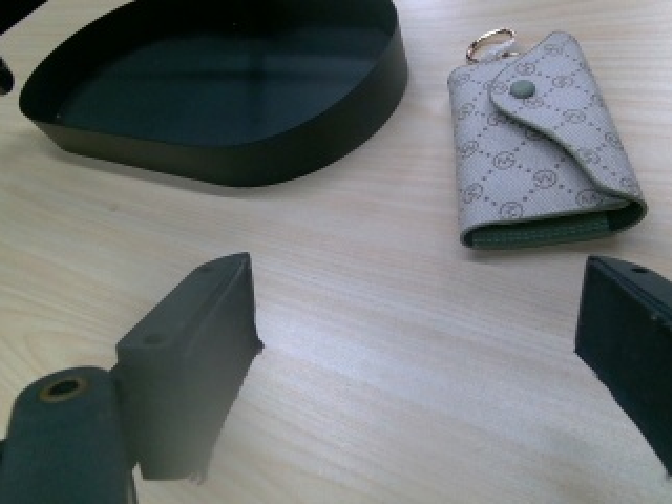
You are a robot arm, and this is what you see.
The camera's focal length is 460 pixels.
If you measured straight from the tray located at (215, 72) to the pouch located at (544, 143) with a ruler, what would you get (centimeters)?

24.7 cm.

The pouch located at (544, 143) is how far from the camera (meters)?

0.171 m.

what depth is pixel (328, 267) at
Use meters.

0.199 m.

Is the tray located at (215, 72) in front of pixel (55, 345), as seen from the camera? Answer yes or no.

No.

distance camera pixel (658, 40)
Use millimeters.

215 mm.

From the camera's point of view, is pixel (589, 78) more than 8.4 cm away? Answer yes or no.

Yes.

